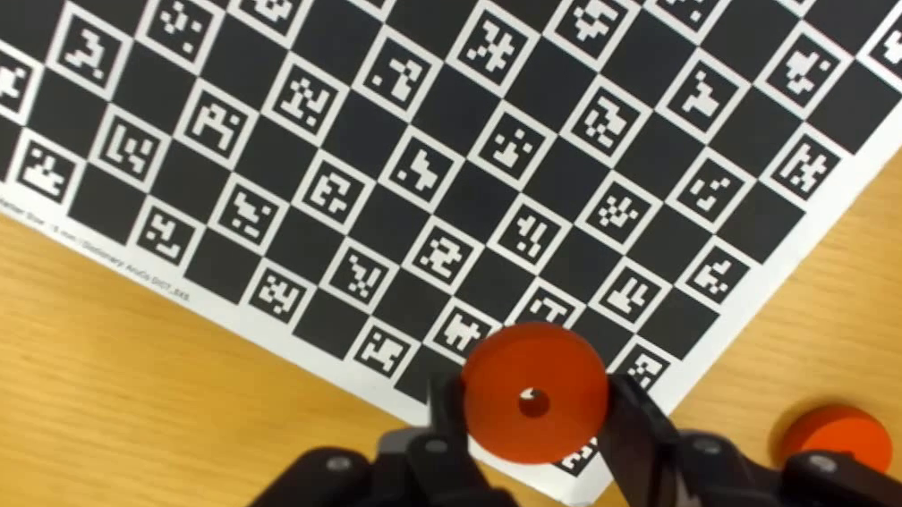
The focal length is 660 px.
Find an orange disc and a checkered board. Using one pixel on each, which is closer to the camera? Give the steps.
Orange disc: at (537, 390), depth ~ 16.5 cm
Checkered board: at (394, 175), depth ~ 20.3 cm
Compare the depths: 16.5 < 20.3
Closer to the camera: orange disc
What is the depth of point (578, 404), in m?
0.16
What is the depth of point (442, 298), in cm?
21.8
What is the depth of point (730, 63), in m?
0.19
